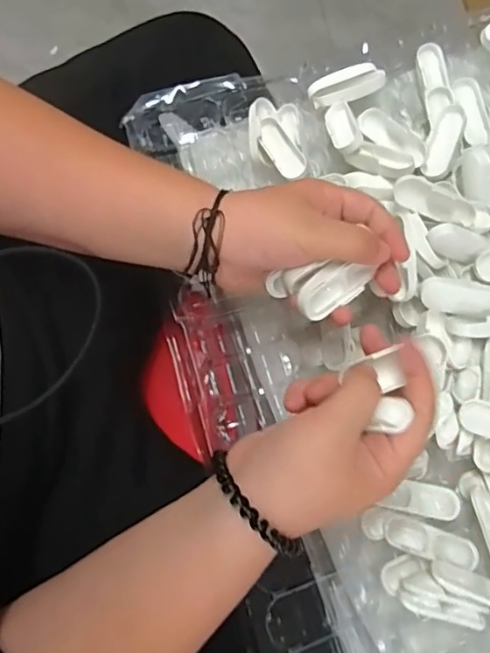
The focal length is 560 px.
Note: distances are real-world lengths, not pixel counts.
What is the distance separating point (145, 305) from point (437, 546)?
0.270 meters

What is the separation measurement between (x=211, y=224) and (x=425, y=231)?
170mm

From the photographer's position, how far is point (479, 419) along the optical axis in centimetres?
40.2

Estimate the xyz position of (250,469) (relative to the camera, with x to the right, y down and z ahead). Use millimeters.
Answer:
(4, 74, 311)

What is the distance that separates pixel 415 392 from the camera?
31.4 centimetres

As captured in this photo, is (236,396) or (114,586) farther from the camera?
(236,396)

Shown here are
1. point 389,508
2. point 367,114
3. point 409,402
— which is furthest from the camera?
point 367,114

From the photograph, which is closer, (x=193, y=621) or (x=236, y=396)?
(x=193, y=621)

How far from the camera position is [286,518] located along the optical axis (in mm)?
304

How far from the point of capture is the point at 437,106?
1.490 feet

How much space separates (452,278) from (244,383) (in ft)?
0.578

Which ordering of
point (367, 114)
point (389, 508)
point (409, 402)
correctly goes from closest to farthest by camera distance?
point (409, 402)
point (389, 508)
point (367, 114)

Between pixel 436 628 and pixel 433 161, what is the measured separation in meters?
0.341

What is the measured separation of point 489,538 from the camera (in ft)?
1.286

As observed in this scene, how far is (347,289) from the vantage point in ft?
1.172

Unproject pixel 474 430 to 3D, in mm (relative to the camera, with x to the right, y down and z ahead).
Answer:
(164, 72, 402)

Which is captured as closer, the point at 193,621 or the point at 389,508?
the point at 193,621

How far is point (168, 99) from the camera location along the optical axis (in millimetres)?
468

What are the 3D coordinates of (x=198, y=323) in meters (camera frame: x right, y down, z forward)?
(-0.035, -0.005, 0.441)

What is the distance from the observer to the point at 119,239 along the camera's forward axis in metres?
0.364

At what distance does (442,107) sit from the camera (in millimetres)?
451

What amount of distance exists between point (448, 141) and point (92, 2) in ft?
4.065

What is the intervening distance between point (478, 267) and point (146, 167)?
0.846 ft
